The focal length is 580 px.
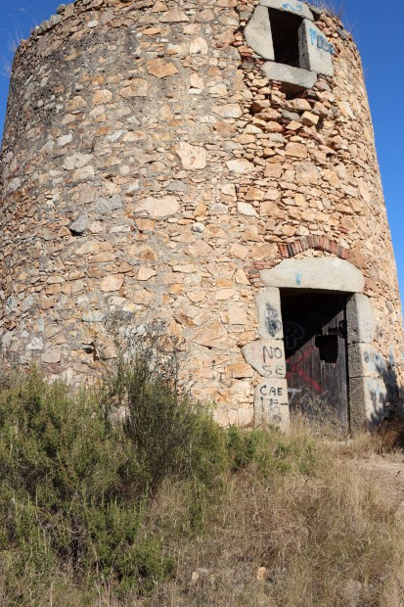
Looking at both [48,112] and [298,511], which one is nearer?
[298,511]

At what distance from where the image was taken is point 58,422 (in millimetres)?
3834

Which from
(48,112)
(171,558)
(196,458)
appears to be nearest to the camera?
(171,558)

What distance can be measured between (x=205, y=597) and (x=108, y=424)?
1.66 meters

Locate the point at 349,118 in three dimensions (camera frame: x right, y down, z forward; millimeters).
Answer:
(1787, -2234, 7145)

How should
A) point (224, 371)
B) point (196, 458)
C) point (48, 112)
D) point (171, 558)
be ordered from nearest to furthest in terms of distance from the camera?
point (171, 558)
point (196, 458)
point (224, 371)
point (48, 112)

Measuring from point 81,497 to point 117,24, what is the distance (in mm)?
5250

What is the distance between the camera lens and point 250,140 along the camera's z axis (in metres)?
6.27

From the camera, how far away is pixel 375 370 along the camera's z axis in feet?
21.8

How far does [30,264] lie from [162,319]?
1797mm

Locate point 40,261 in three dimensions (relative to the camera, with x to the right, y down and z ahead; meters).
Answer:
(-1.77, -0.46, 6.35)

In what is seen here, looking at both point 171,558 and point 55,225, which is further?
point 55,225

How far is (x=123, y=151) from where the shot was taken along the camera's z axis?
6119 millimetres

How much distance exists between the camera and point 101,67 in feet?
21.1

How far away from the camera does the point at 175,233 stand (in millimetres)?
5887

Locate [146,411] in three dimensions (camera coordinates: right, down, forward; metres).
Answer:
(-0.41, 0.80, 4.29)

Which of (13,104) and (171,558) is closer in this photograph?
(171,558)

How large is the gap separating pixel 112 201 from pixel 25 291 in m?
1.44

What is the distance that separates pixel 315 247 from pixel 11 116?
4202mm

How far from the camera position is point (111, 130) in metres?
6.22

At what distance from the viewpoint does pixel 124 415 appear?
182 inches

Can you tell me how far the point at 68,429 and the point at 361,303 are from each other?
4030 millimetres

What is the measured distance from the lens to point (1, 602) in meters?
2.68
